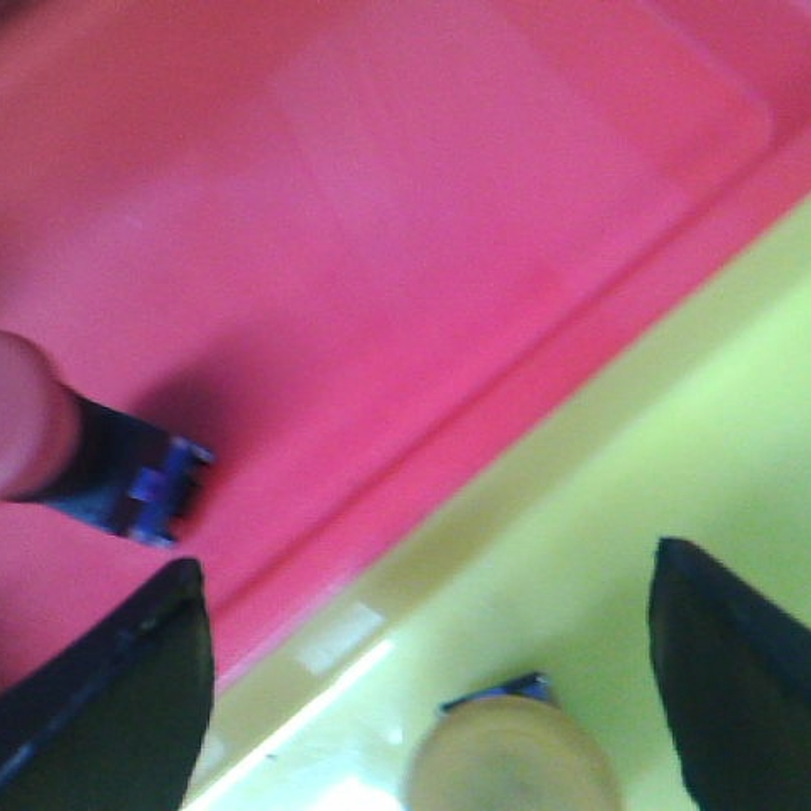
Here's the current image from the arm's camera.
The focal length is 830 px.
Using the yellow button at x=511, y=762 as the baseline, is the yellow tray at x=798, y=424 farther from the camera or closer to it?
farther
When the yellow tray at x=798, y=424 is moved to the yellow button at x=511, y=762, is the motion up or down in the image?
down
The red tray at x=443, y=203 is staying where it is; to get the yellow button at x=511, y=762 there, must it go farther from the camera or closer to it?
farther
